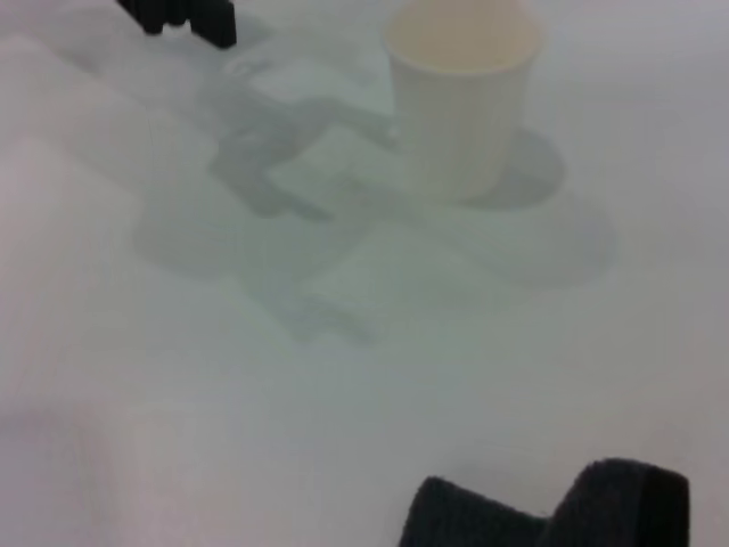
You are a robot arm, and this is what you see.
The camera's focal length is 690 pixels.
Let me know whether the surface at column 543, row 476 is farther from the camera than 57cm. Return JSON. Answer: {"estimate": false}
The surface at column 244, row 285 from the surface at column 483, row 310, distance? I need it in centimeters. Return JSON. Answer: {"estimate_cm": 11.3}
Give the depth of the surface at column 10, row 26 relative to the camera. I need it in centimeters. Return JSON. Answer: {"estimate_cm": 49.0}
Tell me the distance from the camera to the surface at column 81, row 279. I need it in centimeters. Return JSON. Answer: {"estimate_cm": 33.1}
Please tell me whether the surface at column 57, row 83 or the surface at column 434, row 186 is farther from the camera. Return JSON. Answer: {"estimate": "surface at column 57, row 83"}
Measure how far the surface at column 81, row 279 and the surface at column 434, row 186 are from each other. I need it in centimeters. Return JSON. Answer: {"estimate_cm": 18.0}
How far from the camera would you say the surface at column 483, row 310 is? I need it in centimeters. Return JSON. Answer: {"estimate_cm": 31.6}
